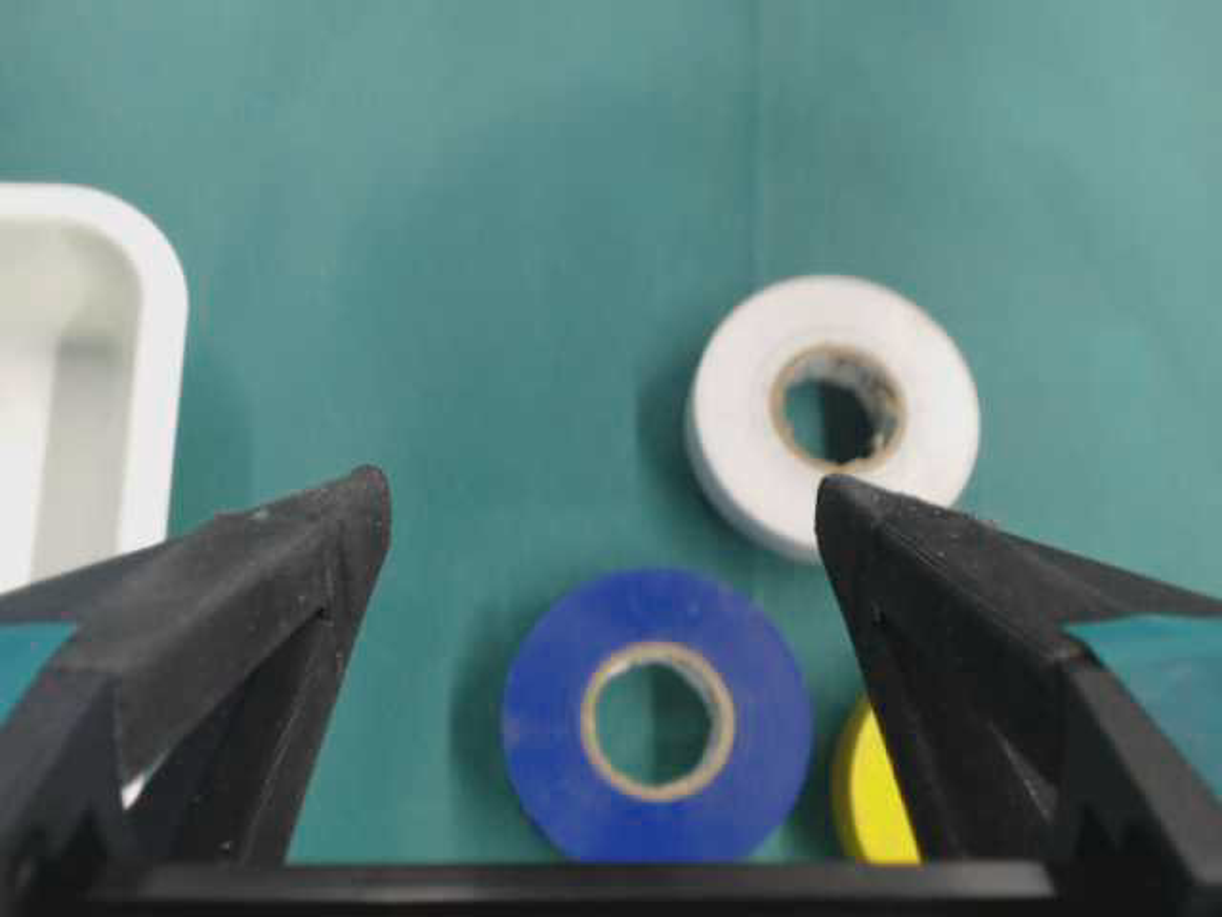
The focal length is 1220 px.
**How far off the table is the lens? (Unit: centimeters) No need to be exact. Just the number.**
31

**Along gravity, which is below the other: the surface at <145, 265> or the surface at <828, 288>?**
surface at <828, 288>

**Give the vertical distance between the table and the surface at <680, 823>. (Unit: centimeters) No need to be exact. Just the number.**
2

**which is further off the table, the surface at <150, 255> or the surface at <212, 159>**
surface at <150, 255>

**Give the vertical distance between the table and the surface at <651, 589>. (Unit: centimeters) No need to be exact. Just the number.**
2

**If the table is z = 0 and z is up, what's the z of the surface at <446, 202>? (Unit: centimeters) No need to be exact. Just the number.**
0

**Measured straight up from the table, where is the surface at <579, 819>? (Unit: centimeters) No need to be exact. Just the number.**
2

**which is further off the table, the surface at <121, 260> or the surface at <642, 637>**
surface at <121, 260>

